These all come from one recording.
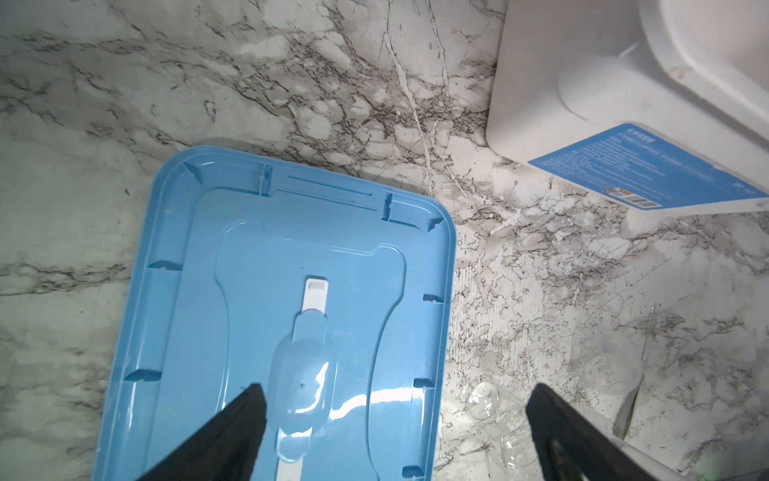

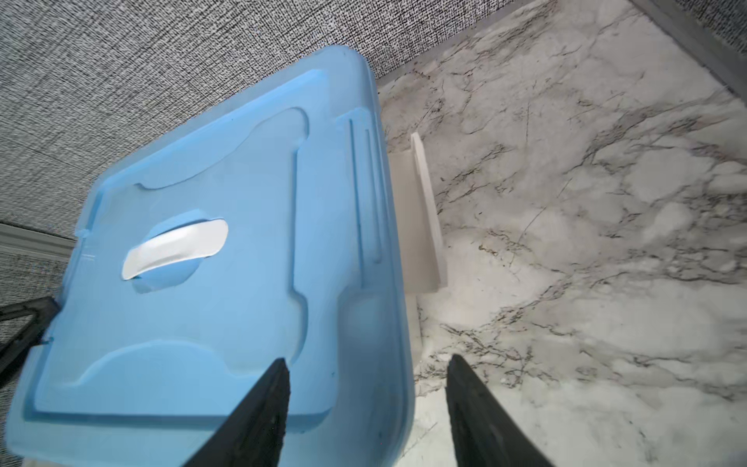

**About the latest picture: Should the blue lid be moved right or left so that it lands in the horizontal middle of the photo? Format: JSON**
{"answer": "right"}

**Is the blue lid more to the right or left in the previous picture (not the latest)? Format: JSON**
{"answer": "left"}

